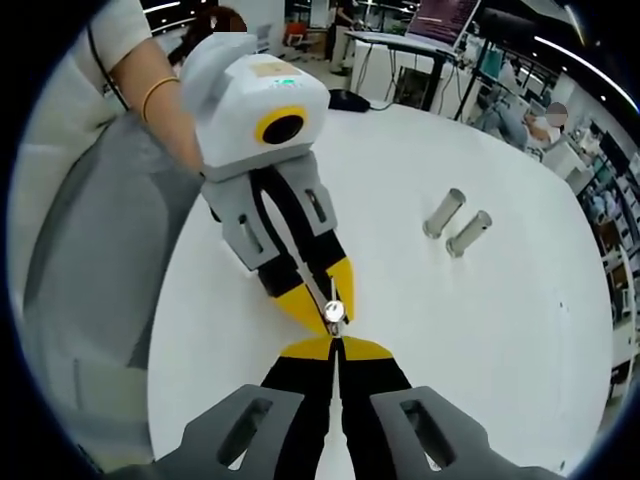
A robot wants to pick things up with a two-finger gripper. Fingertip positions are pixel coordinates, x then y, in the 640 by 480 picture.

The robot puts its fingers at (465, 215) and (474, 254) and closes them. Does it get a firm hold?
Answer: Yes

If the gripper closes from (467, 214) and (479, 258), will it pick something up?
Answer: Yes

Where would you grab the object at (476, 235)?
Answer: [[454, 227], [484, 239]]

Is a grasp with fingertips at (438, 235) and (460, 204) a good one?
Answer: Yes

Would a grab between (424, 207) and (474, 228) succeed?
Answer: No

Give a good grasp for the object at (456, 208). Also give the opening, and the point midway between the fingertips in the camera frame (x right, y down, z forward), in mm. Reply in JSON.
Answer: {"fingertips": [[440, 199], [450, 228]], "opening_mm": 38, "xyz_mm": [123, -33, 202]}

